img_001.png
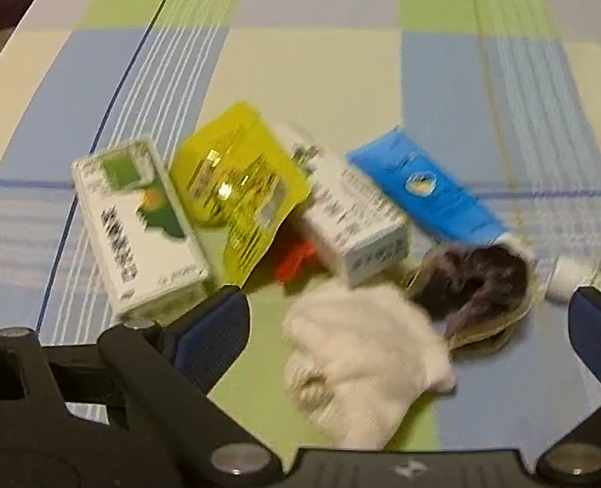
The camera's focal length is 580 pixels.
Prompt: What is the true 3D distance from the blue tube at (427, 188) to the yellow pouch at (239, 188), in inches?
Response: 4.7 inches.

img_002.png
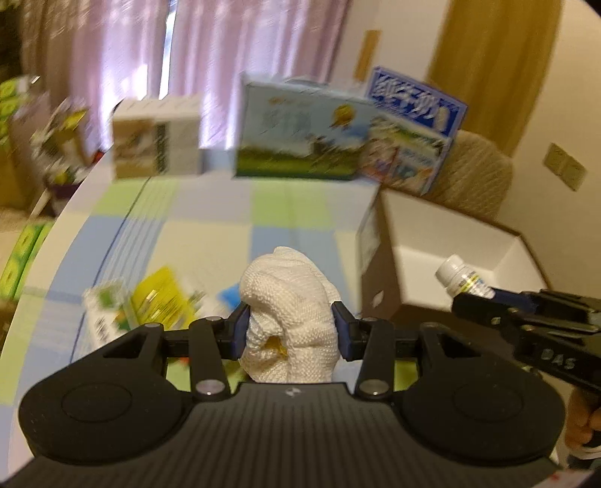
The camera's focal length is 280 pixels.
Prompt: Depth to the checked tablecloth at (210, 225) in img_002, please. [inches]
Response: 17.7 inches.

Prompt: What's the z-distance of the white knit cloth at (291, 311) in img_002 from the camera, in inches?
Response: 4.9 inches.

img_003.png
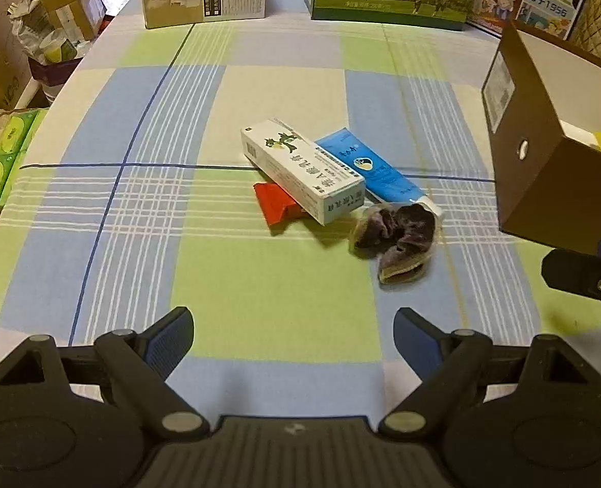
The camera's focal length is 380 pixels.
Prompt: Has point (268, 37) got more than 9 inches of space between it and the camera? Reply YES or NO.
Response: YES.

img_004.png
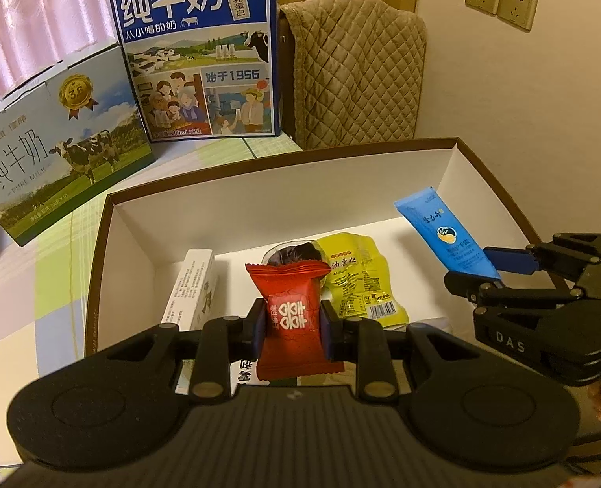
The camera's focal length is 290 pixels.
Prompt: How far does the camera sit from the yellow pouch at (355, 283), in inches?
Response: 10.9 inches.

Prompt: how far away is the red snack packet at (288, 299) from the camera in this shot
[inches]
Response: 5.7 inches.

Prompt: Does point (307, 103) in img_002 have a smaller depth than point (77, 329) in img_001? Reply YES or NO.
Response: NO.

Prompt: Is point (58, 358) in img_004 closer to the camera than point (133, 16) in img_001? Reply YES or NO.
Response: YES.

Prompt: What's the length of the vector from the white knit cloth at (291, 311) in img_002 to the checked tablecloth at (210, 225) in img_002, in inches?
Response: 14.0 inches.

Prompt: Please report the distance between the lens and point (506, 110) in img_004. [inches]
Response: 19.7 inches.

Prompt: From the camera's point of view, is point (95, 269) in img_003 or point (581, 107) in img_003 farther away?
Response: Point (581, 107) in img_003.

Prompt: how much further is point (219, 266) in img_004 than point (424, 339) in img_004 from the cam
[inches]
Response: 8.8 inches.

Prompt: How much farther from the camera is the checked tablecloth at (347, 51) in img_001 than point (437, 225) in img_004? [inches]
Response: 8.4 inches.

